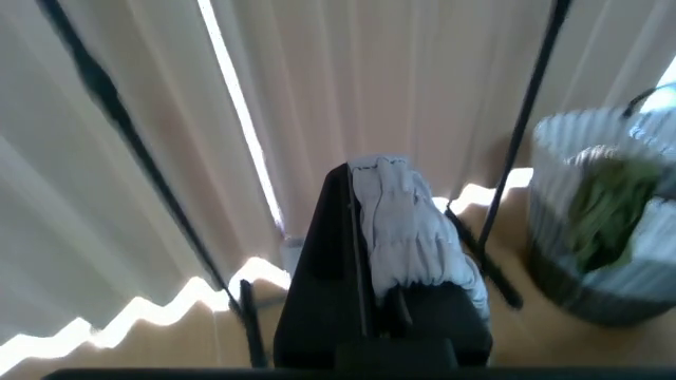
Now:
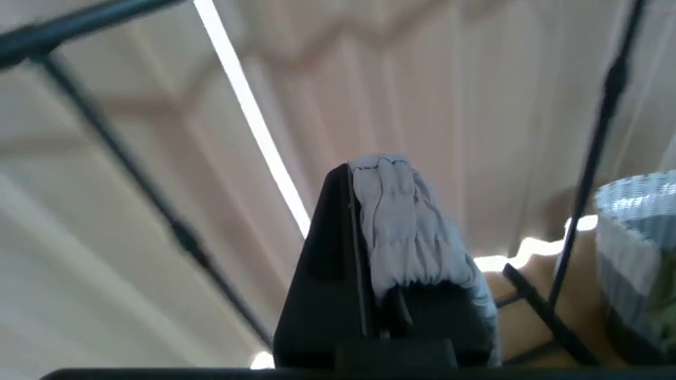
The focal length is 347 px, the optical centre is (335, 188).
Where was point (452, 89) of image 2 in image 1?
out of view
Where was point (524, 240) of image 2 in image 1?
[466, 186]
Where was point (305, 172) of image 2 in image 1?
[250, 57]
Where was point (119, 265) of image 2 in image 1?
[24, 138]
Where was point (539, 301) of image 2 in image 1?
[471, 241]
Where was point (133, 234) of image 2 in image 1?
[43, 103]
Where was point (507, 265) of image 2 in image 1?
[448, 209]
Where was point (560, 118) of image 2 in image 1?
[509, 53]
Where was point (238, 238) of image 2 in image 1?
[172, 133]
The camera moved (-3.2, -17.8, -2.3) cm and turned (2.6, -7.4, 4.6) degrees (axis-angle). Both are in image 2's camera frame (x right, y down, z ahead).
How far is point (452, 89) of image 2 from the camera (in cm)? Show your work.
Same point in image 1: out of view, so can't triangulate
Depth by eye ≈ 69.5 cm
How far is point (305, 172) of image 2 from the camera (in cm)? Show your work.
Same point in image 1: (250, 57)
Lens distortion: small
Without the rotation = (250, 57) rotated by (-2.6, 7.4, -4.6) degrees = (288, 83)
Parallax in y = 83 − 172 = -89 px
Pixels from centre = 83 − 188 = -105 px
Depth = (focal length × move down − pixels from centre × move ahead) ÷ parallax = (347 × (-17.8) − (-105) × (-2.3)) ÷ (-89) = (-6176.6 − 241.5) ÷ (-89) = -6418.1 ÷ (-89) = 72.1 cm
